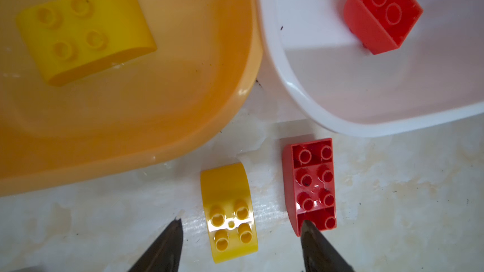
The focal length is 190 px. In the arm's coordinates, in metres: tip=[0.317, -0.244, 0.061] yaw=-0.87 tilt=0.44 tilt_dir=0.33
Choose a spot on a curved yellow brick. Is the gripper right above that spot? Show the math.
Curved yellow brick: pixel (229, 212)
Going straight down, the gripper lands at: (232, 200)
Error right in the picture ≈ -0.002 m
Error up in the picture ≈ -0.007 m
Picture right, in the arm's axes = (cos(yaw), sin(yaw)) = (cos(-0.87), sin(-0.87)) = (0.645, -0.764)
Picture up, in the arm's axes = (-sin(yaw), cos(yaw)) = (0.764, 0.645)
Move = error right × picture right + error up × picture up = -0.002 × (0.645, -0.764) + (-0.007) × (0.764, 0.645) = (-0.007, -0.003) m
New position = tip + move = (0.317, -0.244) + (-0.007, -0.003) = (0.310, -0.247) m
Distance to move = √((-0.007)² + (-0.003)²) = 0.008 m
Lined up (within 0.02 m)? 0.008 < 0.02, so yes
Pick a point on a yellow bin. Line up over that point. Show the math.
Yellow bin: pixel (150, 119)
Going straight down, the gripper lands at: (232, 200)
Error right in the picture ≈ -0.052 m
Error up in the picture ≈ 0.049 m
Picture right, in the arm's axes = (cos(yaw), sin(yaw)) = (cos(-0.87), sin(-0.87)) = (0.645, -0.764)
Picture up, in the arm's axes = (-sin(yaw), cos(yaw)) = (0.764, 0.645)
Move = error right × picture right + error up × picture up = -0.052 × (0.645, -0.764) + 0.049 × (0.764, 0.645) = (0.004, 0.071) m
New position = tip + move = (0.317, -0.244) + (0.004, 0.071) = (0.321, -0.173) m
Distance to move = √(0.004² + 0.071²) = 0.071 m
Lined up before the move (within 0.02 m)? 0.071 ≥ 0.02, so no
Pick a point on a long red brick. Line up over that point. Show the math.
Long red brick: pixel (311, 184)
Going straight down, the gripper lands at: (232, 200)
Error right in the picture ≈ 0.057 m
Error up in the picture ≈ 0.007 m
Picture right, in the arm's axes = (cos(yaw), sin(yaw)) = (cos(-0.87), sin(-0.87)) = (0.645, -0.764)
Picture up, in the arm's axes = (-sin(yaw), cos(yaw)) = (0.764, 0.645)
Move = error right × picture right + error up × picture up = 0.057 × (0.645, -0.764) + 0.007 × (0.764, 0.645) = (0.042, -0.039) m
New position = tip + move = (0.317, -0.244) + (0.042, -0.039) = (0.359, -0.283) m
Distance to move = √(0.042² + (-0.039)²) = 0.057 m
Lined up before the move (within 0.02 m)? 0.057 ≥ 0.02, so no
